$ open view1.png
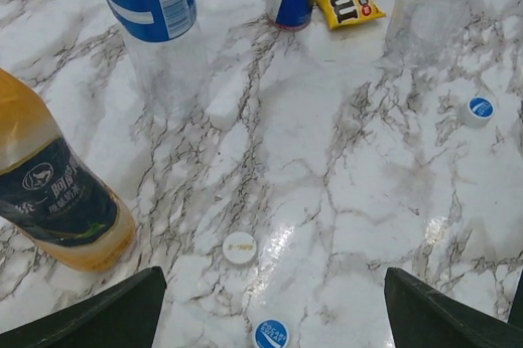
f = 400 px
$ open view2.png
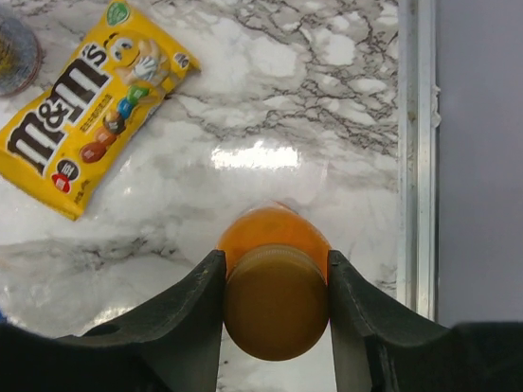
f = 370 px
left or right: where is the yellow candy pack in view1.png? right
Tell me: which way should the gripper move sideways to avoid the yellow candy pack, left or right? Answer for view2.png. right
